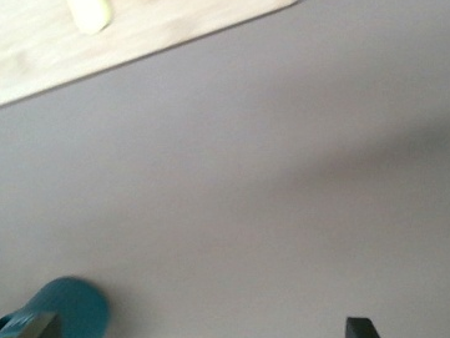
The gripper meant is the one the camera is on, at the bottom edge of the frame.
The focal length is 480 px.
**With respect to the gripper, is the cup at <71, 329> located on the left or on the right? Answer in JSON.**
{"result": "left"}

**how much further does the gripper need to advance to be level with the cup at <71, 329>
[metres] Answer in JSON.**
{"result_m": 0.234}

